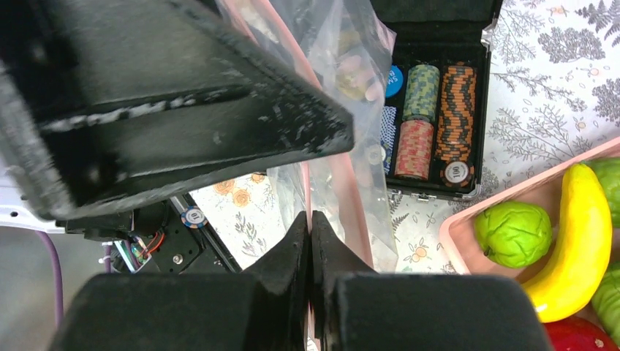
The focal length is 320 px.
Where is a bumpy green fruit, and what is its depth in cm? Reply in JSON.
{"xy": [513, 224], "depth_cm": 30.9}
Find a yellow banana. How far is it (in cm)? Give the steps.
Position in the image: (561, 289)
Edge pixels: (547, 322), (599, 183)
Size in pixels = √((599 − 547)² + (322 − 183)²) = 148 px
Actual size ≈ 13.3 cm
Depth = focal length × actual size ÷ size in pixels = 320 × 13.3 ÷ 148 = 28.8 cm
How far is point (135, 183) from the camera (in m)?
0.09
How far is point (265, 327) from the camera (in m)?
0.04
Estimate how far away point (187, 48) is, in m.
0.08
